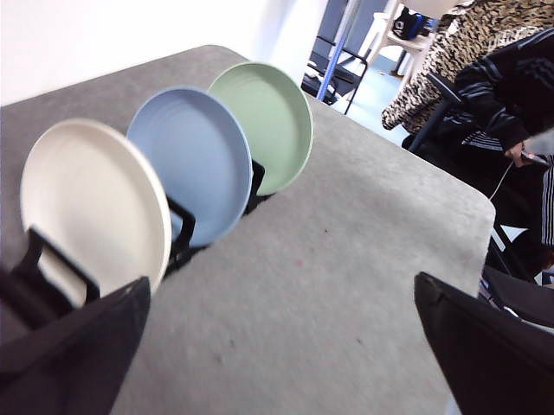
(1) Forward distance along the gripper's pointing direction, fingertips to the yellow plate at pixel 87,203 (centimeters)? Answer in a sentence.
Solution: Along where the gripper points, the separation between its tips and the yellow plate at pixel 87,203 is 31.7 cm.
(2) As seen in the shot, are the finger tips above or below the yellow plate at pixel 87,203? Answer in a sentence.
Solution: The finger tips appear below the yellow plate at pixel 87,203 in the shot.
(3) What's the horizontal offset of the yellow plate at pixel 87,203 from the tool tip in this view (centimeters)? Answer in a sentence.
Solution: Laterally, the yellow plate at pixel 87,203 lies away from the gripper tips by 22.7 cm to the left.
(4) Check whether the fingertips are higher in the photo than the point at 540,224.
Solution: No.
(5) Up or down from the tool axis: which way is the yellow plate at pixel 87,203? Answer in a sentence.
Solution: In the gripper's frame, the vertical direction toward the yellow plate at pixel 87,203 is down.
